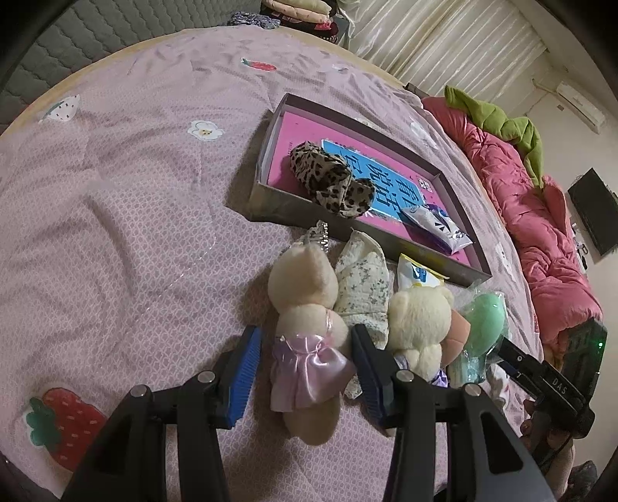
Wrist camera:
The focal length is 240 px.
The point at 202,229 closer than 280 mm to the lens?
yes
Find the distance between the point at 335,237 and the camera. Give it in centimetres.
18.5
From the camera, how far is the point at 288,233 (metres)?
0.167
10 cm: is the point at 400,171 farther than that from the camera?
yes
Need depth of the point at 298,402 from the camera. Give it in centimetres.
9.2
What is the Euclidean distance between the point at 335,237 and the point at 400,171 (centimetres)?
23.8
